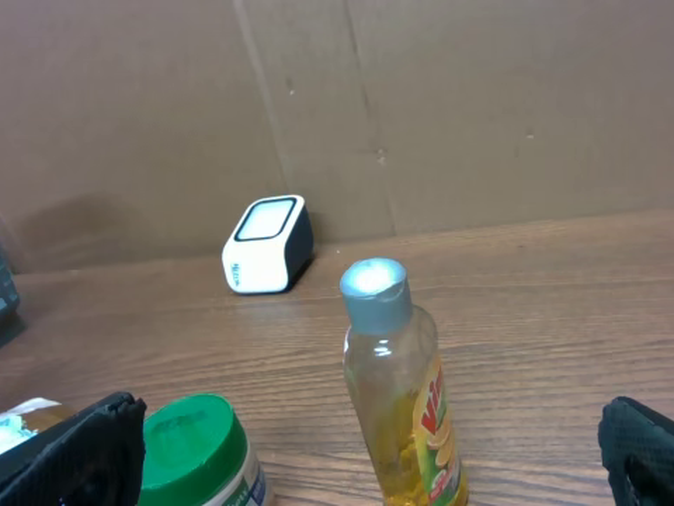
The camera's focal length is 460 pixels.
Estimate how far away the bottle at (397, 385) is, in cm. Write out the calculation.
Actual size: about 4.5 cm
Endpoints: (350, 395), (441, 376)
Size in the image = sqrt((441 - 350)^2 + (395 - 376)^2) = 93 px
Distance from the camera = focal length * actual size / size in the image = 460 * 4.5 / 93 = 22.3 cm
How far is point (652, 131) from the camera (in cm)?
53.0
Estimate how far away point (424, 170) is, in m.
0.613
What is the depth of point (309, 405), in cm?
37.7
